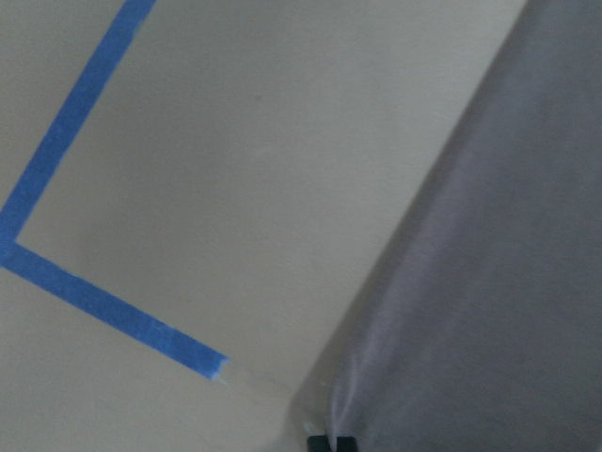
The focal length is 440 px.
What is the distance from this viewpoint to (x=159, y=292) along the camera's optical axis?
16.2 cm

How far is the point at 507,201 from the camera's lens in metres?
0.17

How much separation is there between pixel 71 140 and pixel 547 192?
0.596 ft

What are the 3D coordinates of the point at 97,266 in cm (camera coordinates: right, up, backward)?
(-7.5, -1.4, -16.2)

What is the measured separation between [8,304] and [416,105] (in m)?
0.17

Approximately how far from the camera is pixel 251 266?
0.536 feet

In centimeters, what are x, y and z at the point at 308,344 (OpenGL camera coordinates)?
(0.2, -4.3, -16.3)

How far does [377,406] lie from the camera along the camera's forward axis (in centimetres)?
16.2

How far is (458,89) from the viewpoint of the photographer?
0.17 metres

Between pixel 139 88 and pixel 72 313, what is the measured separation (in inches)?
3.44

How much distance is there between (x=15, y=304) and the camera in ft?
0.53

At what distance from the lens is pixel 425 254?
165 mm

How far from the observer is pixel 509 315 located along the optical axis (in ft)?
0.54

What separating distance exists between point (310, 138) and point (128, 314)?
0.309ft

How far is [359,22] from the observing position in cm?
16.8

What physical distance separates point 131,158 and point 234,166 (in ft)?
0.13

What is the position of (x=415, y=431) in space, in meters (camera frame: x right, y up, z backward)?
(0.042, -0.075, -0.162)
